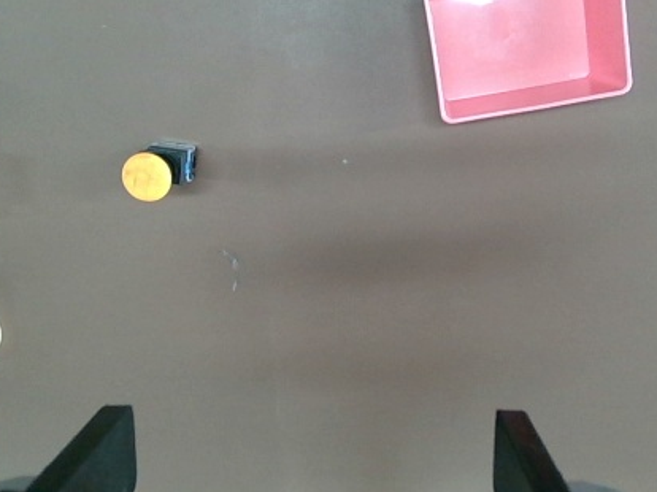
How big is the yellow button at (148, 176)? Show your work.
Physical span ≈ 3.9 cm
Edges: (122, 176), (172, 176)
Span in the image = 172 - 122 = 50 px
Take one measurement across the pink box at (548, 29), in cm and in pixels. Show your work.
Physical span ≈ 15.2 cm
Edges: (431, 51), (625, 16)
Span in the image = √((625 - 431)² + (51 - 16)²) = 197 px
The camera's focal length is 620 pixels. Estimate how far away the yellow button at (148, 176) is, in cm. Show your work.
Depth = focal length · physical span / span in the image = 620 · 3.9 / 50 = 48.4 cm
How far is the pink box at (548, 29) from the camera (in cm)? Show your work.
Depth = focal length · physical span / span in the image = 620 · 15.2 / 197 = 47.8 cm
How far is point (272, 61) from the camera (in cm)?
52.9
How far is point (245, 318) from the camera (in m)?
0.588
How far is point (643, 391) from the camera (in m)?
0.594
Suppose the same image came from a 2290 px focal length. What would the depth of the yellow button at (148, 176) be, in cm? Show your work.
Depth = focal length · physical span / span in the image = 2290 · 3.9 / 50 = 178.6 cm
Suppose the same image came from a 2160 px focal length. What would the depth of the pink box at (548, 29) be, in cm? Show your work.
Depth = focal length · physical span / span in the image = 2160 · 15.2 / 197 = 166.7 cm
